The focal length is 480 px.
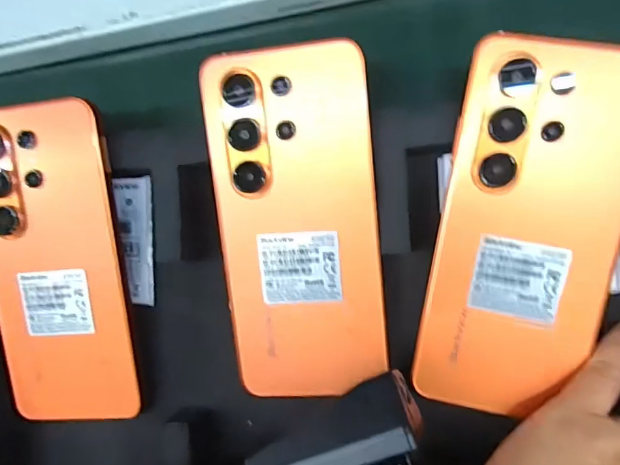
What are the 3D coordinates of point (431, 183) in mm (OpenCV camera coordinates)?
(58, -23, 225)

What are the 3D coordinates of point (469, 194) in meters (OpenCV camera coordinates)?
(0.072, -0.017, 0.214)

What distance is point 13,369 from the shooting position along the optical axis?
0.889 feet

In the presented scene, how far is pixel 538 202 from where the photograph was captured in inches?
8.26

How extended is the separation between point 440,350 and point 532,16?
175 millimetres

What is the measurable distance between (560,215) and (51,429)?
29.1cm

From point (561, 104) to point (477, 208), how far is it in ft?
0.182

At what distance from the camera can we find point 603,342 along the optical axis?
8.36 inches

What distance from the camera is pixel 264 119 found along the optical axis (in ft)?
0.740

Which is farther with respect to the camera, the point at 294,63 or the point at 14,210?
the point at 14,210

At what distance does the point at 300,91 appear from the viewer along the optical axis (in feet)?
0.727

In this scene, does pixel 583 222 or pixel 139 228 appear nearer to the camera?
pixel 583 222

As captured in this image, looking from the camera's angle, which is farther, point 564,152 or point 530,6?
point 530,6

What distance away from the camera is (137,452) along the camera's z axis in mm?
266

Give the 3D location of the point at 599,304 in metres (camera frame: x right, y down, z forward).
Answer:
(0.131, 0.032, 0.211)

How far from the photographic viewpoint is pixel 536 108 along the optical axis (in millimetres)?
201

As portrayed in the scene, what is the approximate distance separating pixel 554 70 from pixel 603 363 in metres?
0.129

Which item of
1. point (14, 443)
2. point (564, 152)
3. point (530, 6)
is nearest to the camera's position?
point (564, 152)

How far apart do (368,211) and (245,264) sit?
0.219 feet

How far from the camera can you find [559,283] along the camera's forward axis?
0.692 feet

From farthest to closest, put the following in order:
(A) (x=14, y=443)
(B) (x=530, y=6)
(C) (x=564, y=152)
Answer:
(A) (x=14, y=443)
(B) (x=530, y=6)
(C) (x=564, y=152)

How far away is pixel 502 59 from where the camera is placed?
0.199 meters

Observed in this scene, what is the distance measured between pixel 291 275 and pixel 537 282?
0.114 meters
